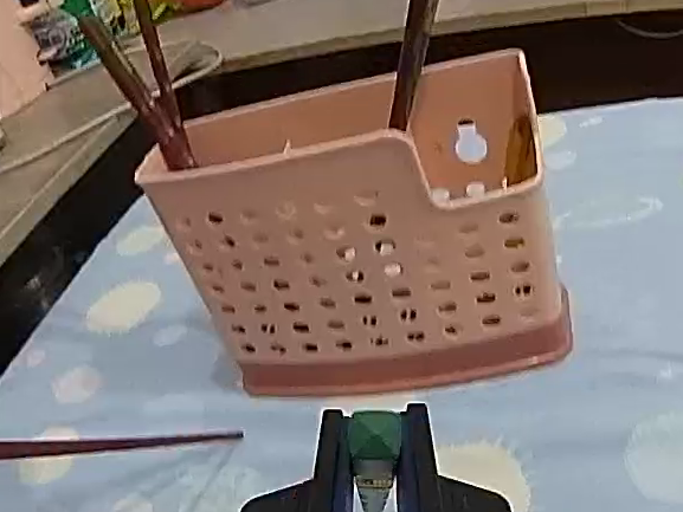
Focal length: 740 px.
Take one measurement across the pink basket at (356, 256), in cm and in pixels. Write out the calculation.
Actual size ~ 15.7 cm
Edge pixels: (324, 89), (387, 389)
Size in pixels = sqrt((387 - 324)**2 + (389 - 89)**2) = 307 px
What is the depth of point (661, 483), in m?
0.287
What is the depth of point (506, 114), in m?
0.351
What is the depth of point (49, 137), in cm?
69.4
